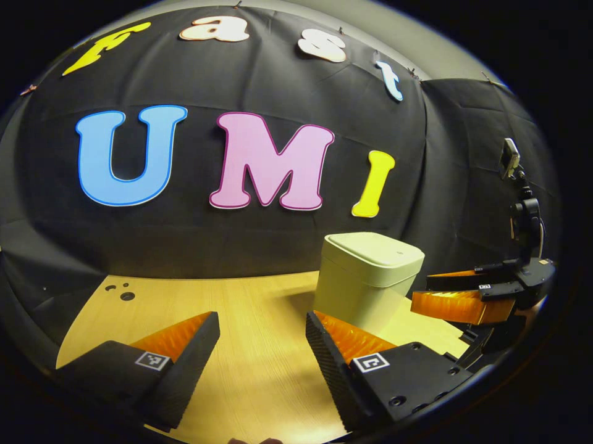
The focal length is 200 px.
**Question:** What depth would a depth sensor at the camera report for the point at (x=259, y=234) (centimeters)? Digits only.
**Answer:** 59.8

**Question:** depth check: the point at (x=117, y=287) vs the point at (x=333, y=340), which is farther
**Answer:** point at (x=117, y=287)

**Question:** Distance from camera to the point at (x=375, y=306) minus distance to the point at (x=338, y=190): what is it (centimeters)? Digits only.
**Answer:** -31.4

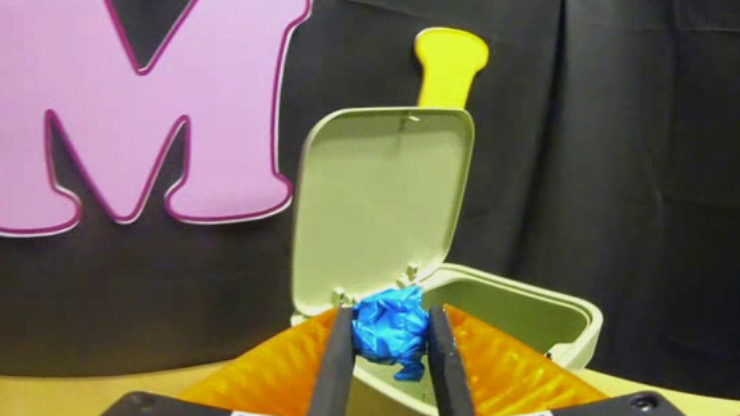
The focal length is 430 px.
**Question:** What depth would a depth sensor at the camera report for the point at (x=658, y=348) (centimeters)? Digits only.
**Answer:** 72.2

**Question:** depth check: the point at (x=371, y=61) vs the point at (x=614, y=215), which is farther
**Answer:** point at (x=614, y=215)

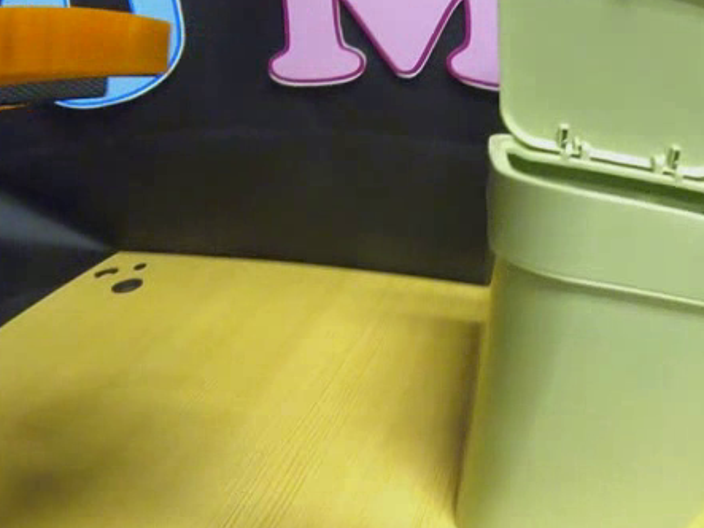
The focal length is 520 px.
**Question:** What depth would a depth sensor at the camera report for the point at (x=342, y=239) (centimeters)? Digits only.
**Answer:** 72.4

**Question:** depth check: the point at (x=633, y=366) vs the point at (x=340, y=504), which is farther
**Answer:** point at (x=340, y=504)

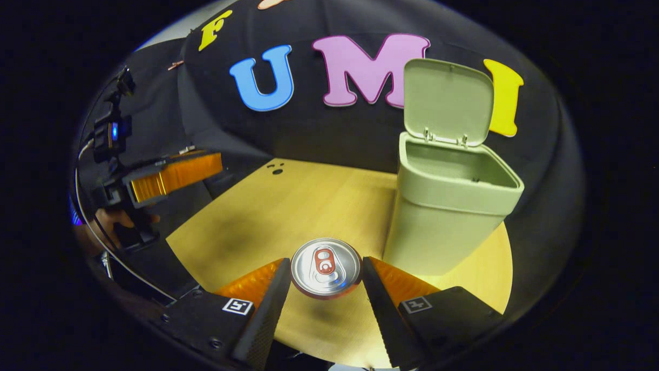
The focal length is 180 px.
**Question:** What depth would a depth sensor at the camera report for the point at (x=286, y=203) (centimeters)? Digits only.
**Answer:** 57.2

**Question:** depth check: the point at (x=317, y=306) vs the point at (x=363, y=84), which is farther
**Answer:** point at (x=363, y=84)

